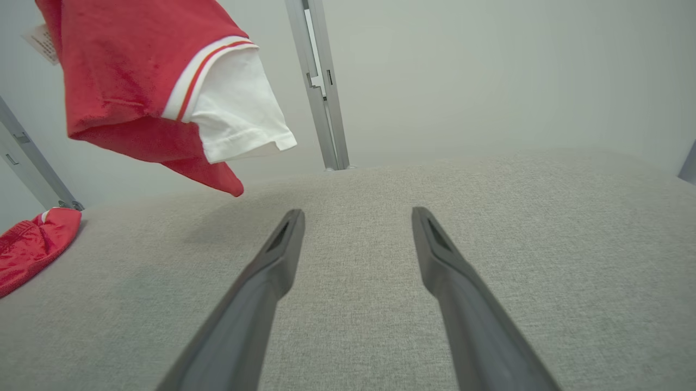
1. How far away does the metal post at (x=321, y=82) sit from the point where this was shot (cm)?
67.7 centimetres
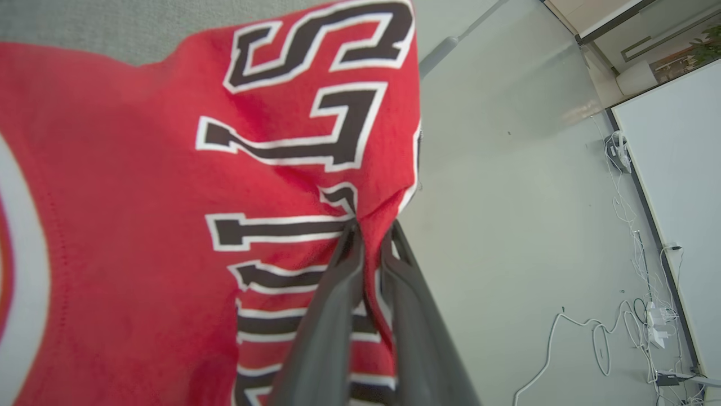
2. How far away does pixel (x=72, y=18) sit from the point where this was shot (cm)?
13.1 centimetres
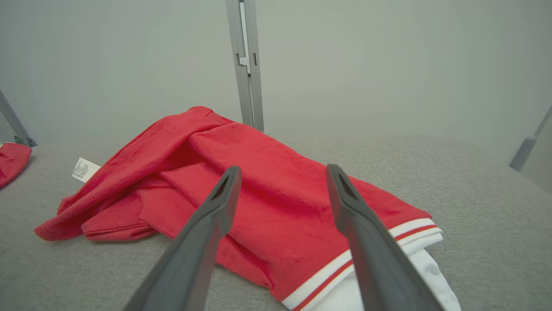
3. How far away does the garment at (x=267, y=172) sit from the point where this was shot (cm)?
25.0 centimetres
